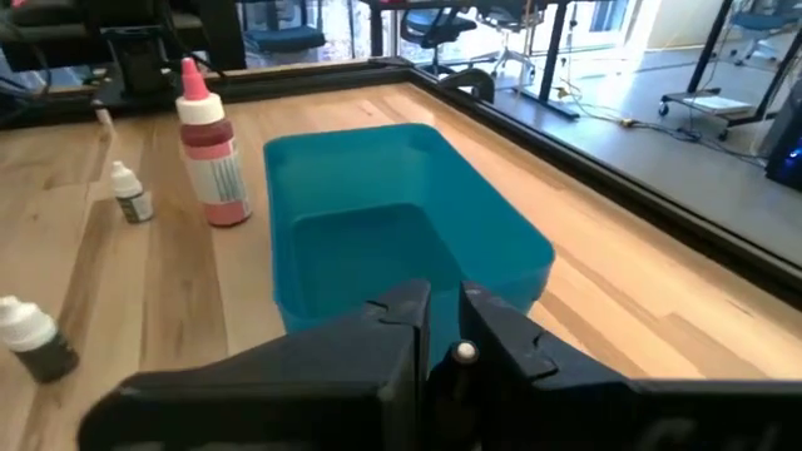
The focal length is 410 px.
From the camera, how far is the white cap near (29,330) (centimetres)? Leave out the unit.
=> 18.8
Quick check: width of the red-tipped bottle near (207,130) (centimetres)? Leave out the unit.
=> 3.3
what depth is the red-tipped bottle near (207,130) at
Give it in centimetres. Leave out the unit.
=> 27.3
